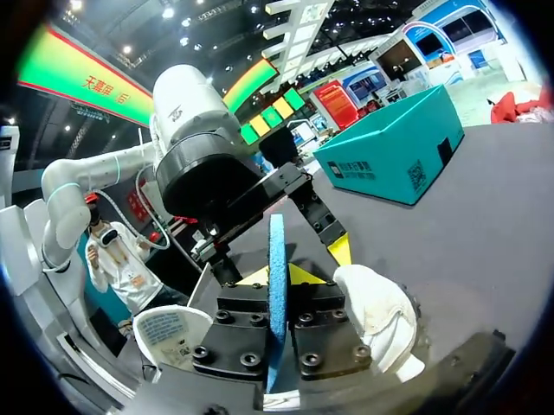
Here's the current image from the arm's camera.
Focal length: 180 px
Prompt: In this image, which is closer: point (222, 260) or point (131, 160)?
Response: Point (222, 260).

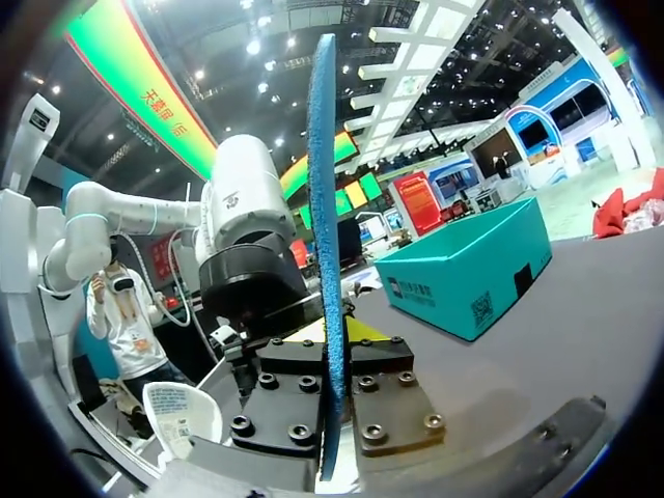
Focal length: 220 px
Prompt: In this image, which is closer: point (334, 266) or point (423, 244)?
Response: Point (334, 266).

